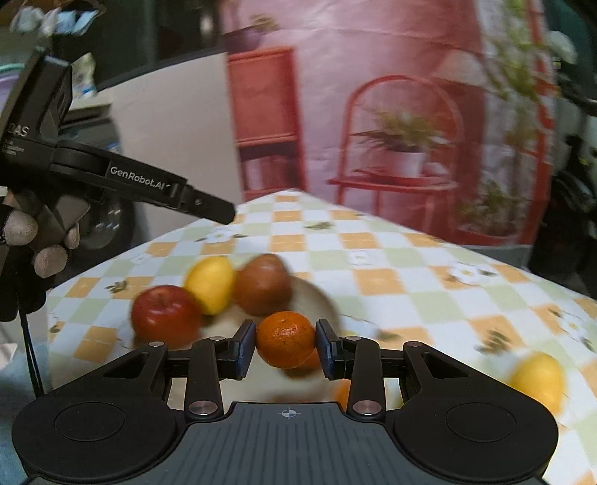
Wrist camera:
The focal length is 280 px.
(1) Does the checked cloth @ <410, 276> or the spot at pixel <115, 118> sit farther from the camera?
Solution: The spot at pixel <115, 118>.
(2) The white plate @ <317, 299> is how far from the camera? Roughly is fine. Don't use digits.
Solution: Twenty-seven centimetres.
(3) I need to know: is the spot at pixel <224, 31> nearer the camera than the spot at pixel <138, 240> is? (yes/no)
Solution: Yes.
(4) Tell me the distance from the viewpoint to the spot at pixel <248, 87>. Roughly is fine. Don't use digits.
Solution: Seventy centimetres.
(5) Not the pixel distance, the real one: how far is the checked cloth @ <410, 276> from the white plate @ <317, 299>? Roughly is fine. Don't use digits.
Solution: Fourteen centimetres.
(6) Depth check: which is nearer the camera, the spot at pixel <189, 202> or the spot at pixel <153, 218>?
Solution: The spot at pixel <189, 202>.
